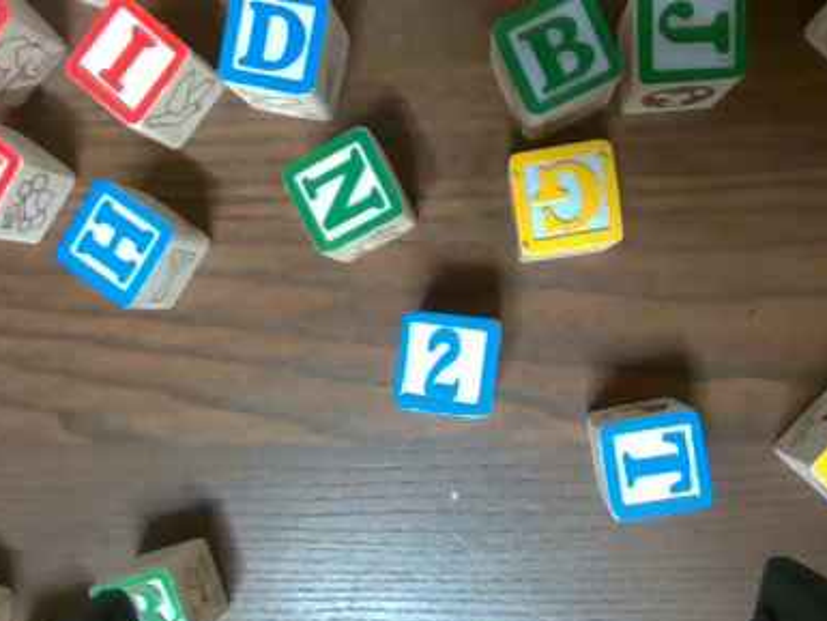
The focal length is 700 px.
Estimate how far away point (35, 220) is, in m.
0.24
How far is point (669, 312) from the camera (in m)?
0.23
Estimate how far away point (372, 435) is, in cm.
24.6
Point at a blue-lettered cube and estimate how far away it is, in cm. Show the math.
Location: (447, 351)
Endpoints: (398, 359), (494, 370)
Span in pixels = √((494 - 398)² + (370 - 359)²) = 97 px
Real span ≈ 2.9 cm
Depth = focal length · real span / span in pixels = 700 · 2.9 / 97 = 20.9 cm
